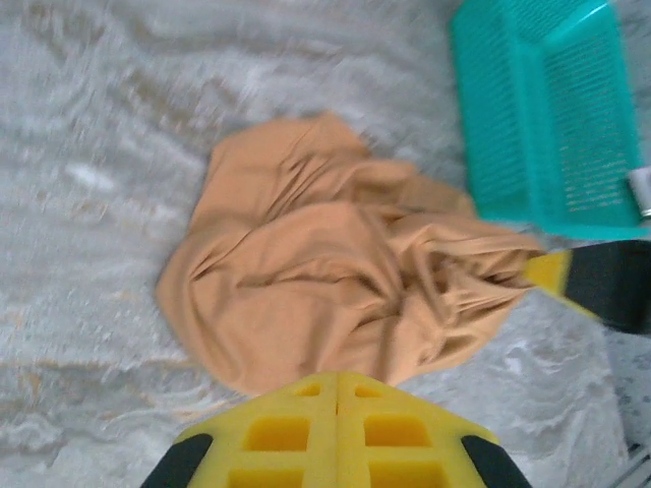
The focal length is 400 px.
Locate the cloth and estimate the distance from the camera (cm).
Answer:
[326,275], 34.0 cm

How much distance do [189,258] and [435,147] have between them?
32.7cm

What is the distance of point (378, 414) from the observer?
0.071 metres

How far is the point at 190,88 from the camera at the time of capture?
1.132 feet

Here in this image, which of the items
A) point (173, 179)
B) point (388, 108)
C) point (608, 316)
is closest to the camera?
point (608, 316)

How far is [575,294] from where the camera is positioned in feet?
0.951

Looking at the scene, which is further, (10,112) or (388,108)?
(388,108)

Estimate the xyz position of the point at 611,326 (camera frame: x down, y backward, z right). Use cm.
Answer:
(5.8, -27.8, 19.9)

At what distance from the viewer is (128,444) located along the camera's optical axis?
11.15 inches

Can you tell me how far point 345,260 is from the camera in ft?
1.112

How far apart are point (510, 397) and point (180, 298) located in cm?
41.4

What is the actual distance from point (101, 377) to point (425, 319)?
0.249 metres

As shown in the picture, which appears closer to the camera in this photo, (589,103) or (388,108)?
(388,108)

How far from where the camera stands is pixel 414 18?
0.505 metres

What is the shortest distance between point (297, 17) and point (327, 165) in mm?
167

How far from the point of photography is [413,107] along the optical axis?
0.479 meters

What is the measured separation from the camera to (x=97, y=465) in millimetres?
272

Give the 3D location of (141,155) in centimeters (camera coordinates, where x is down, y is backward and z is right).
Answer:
(-7.2, -31.7, -15.0)
